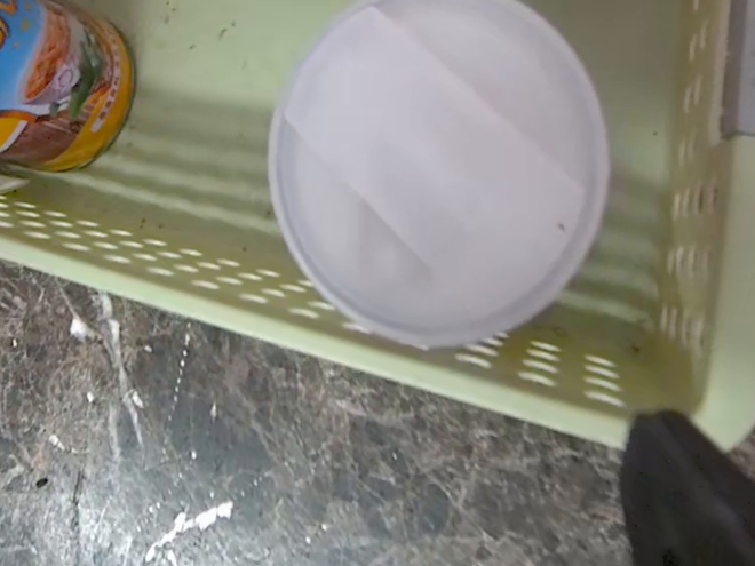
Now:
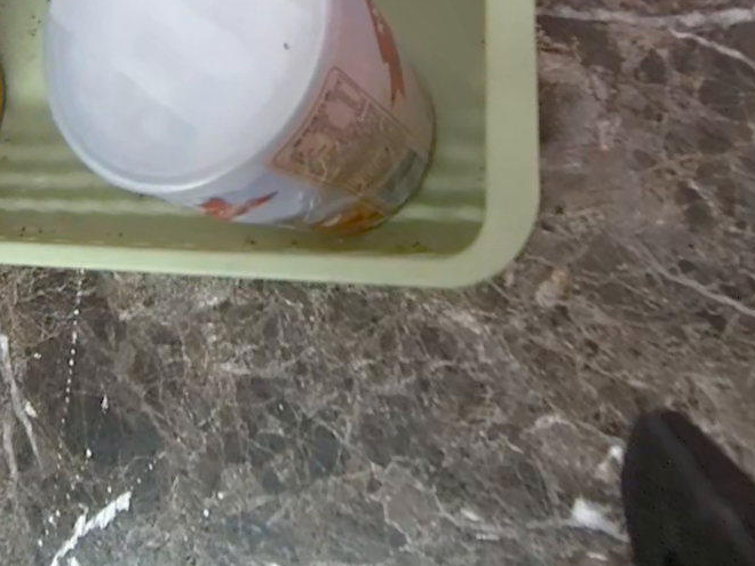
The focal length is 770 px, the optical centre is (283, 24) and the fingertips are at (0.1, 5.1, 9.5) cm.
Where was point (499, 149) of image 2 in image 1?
[733, 326]
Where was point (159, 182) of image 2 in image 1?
[383, 322]
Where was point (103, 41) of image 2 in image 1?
[338, 155]
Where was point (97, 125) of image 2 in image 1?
[323, 240]
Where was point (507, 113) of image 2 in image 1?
[749, 291]
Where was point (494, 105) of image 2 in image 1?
[734, 279]
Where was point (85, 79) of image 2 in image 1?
[313, 189]
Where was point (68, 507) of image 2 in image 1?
[168, 501]
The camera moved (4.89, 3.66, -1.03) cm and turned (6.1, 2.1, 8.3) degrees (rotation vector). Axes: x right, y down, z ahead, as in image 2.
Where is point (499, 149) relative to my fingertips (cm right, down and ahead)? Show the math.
In image 1: (733, 326)
Lens distortion: small
With the camera's turn undone = (733, 326) rotated by (-6.1, -2.1, -8.3) degrees = (760, 348)
Shift in x = 760 − 499 = 261 px
Pixels from centre = 760 − 283 = 477 px
Depth = (focal length × move right − pixels from centre × move ahead) ÷ shift = (770 × 4.89 − 477 × (-1.03)) ÷ 261 = (3765.3 − (-491.31)) ÷ 261 = 4256.61 ÷ 261 = 16.3 cm
Right of the camera = (x − centre x) × depth ÷ focal length = (499 − 283) × 16.3 ÷ 770 = 4.6 cm
Down from the camera = (y − centre y) × depth ÷ focal length = (149 − 24) × 16.3 ÷ 770 = 2.6 cm
From the fingertips = (right, down, depth) − fingertips = (4.6, 2.6, 16.3) − (0.1, 5.1, 9.5) = (4.5, -2.5, 6.8) cm
Between the fingers? no
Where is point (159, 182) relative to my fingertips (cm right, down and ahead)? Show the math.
In image 1: (383, 322)
Lens distortion: small
With the camera's turn undone = (383, 322) rotated by (-6.1, -2.1, -8.3) degrees = (408, 402)
Shift in x = 408 − 159 = 249 px
Pixels from centre = 408 − 283 = 125 px
Depth = (focal length × move right − pixels from centre × move ahead) ÷ shift = (770 × 4.89 − 125 × (-1.03)) ÷ 249 = (3765.3 − (-128.75)) ÷ 249 = 3894.05 ÷ 249 = 15.6 cm
Right of the camera ≈ -2.5 cm
Down from the camera ≈ 3.0 cm
From the fingertips = (right, down, depth) − fingertips = (-2.5, 3.0, 15.6) − (0.1, 5.1, 9.5) = (-2.6, -2.1, 6.1) cm
Between the fingers? no
